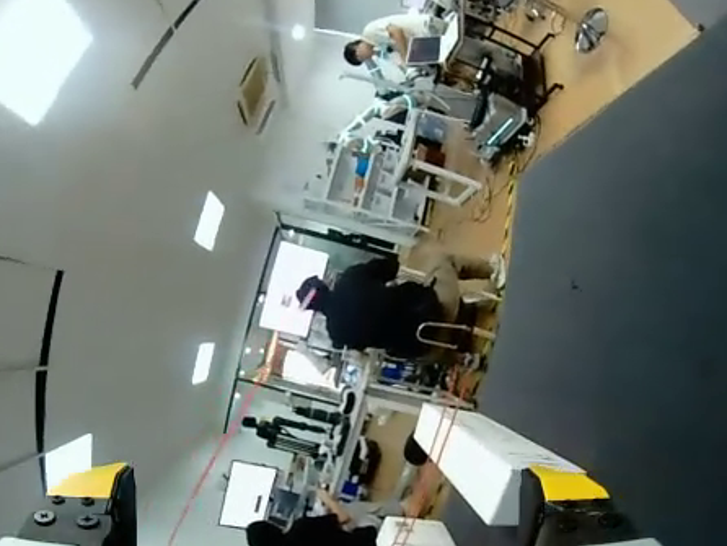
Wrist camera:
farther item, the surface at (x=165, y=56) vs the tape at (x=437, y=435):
surface at (x=165, y=56)
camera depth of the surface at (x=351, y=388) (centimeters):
199.3
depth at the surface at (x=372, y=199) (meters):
4.700
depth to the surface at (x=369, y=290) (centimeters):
168.5
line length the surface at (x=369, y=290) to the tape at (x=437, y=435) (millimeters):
1270
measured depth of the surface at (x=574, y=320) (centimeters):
37.9
